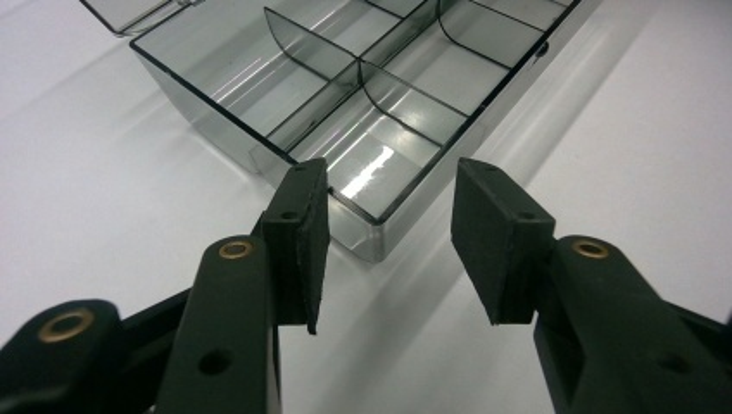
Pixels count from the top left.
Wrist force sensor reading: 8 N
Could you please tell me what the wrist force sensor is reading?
The wrist force sensor is reading 8 N.
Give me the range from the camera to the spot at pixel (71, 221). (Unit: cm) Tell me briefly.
Looks like 15.6 cm.
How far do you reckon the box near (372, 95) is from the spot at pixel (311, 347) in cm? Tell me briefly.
About 11.2 cm apart.
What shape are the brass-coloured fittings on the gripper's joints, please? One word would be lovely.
Round
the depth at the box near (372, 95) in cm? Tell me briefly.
It's roughly 17.3 cm from the lens.
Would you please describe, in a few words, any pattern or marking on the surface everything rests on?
Plain, with soft shadows
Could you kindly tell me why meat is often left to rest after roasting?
Resting helps the meat keep its juices when it is carved.
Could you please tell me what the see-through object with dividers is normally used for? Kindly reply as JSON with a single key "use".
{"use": "storing and sorting small items"}
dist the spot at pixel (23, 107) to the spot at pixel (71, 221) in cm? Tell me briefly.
roughly 8.5 cm
